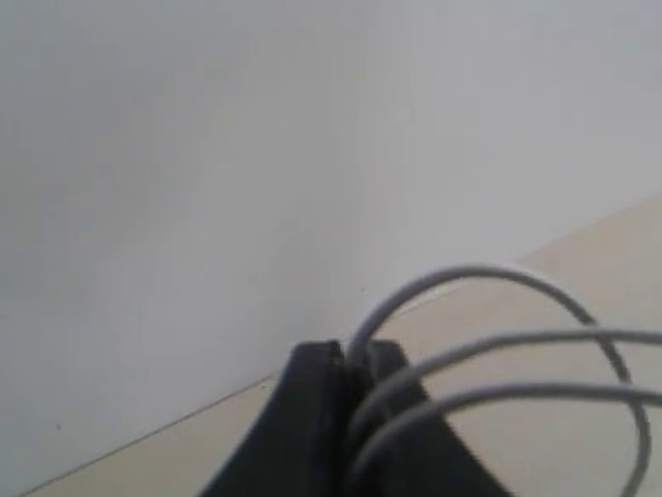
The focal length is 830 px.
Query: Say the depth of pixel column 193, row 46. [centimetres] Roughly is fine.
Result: 50
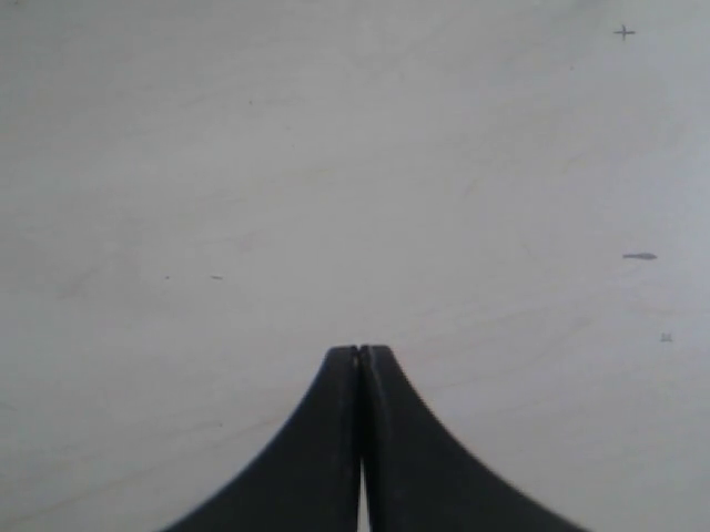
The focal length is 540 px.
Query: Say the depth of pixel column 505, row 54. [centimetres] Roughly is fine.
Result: 25
